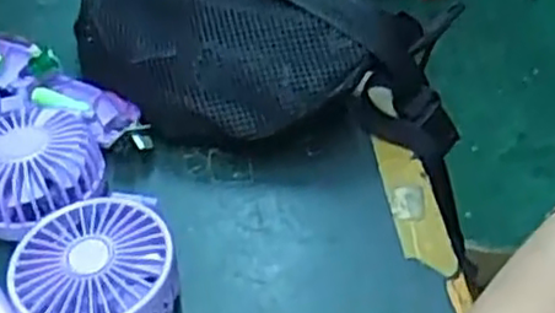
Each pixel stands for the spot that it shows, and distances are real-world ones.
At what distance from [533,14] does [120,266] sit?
168.8 cm

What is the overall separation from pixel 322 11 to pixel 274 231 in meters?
0.14

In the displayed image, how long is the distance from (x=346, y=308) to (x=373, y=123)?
5.92 inches

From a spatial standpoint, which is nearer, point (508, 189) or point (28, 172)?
point (28, 172)

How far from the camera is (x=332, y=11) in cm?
51.1

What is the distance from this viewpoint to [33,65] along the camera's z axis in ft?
1.98

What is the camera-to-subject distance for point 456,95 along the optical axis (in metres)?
1.71

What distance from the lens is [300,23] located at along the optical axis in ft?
1.68

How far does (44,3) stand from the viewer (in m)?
0.68

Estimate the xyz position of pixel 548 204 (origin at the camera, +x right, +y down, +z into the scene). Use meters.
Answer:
(0.502, 0.089, 1.491)

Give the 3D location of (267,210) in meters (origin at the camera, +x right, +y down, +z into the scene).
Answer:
(-0.007, 0.034, 0.501)

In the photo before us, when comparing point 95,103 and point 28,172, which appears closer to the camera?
point 28,172

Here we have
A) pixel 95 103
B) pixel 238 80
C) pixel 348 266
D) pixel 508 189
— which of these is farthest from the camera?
pixel 508 189

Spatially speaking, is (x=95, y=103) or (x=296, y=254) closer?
(x=296, y=254)

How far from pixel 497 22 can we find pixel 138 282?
1583mm

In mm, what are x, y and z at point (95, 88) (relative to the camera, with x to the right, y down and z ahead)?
(-132, -49, 579)

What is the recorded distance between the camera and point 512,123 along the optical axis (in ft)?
5.60

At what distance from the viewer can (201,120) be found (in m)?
0.52

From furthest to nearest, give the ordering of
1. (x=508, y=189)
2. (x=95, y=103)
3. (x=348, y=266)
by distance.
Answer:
(x=508, y=189) → (x=95, y=103) → (x=348, y=266)

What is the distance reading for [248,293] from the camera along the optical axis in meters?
0.46

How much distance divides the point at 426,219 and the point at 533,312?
15.3 centimetres

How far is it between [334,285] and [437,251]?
0.06m

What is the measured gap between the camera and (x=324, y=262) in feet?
1.55
